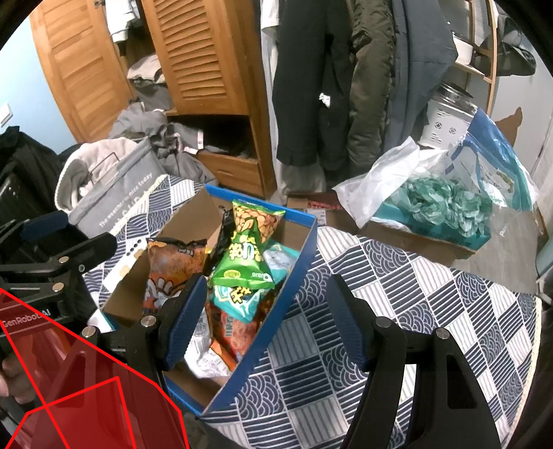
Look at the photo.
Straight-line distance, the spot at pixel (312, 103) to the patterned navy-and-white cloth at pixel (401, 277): 43.8 centimetres.
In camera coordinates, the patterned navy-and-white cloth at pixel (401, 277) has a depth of 33.7 centimetres.
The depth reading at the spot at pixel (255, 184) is 91.9 centimetres.
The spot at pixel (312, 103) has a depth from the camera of 48.0 centimetres.
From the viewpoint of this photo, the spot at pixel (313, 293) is 34.6 centimetres away.
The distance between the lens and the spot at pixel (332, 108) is 48.4 centimetres.
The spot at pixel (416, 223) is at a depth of 43.4 centimetres.
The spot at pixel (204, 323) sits 23.3 centimetres from the camera.
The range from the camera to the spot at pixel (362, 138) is 45.0 centimetres.
